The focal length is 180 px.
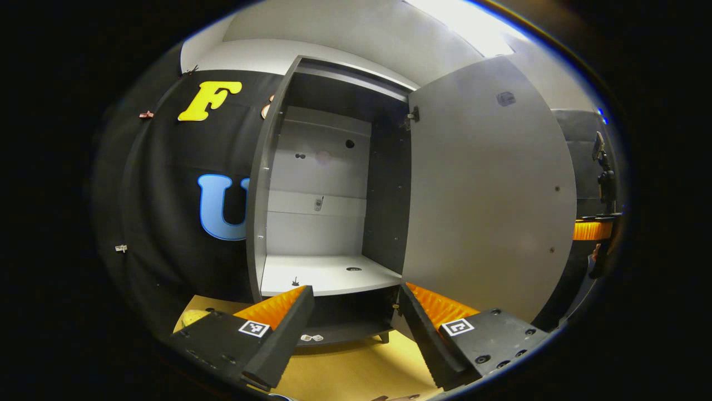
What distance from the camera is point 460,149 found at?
0.961 ft

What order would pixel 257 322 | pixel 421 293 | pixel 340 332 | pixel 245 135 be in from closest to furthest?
pixel 257 322
pixel 421 293
pixel 340 332
pixel 245 135

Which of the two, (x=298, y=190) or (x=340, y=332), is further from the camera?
(x=298, y=190)

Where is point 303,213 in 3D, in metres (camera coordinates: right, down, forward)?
(-0.165, 0.037, 0.562)

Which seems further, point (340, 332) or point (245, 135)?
point (245, 135)

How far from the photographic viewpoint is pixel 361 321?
432 millimetres

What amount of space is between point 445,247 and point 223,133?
775 millimetres

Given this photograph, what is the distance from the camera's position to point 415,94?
0.406 meters

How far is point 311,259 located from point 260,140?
1.390 ft

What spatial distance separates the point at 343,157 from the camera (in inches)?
24.05

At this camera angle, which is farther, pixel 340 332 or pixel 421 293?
pixel 340 332

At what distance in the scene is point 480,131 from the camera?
9.65 inches

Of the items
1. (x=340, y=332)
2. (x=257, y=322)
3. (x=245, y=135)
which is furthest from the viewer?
(x=245, y=135)

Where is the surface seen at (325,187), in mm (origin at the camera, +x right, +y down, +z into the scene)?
(-99, -57, 588)

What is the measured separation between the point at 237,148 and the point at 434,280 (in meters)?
0.728

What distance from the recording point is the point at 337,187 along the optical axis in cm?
60.4

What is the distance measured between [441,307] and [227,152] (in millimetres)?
701

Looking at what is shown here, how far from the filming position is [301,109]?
539mm

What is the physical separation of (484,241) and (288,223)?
1.734 feet

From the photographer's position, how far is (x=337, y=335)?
35.7 centimetres

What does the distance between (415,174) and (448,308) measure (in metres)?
0.364

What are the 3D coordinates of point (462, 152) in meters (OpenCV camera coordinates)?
(0.210, -0.112, 0.288)

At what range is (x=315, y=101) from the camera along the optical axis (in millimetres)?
499
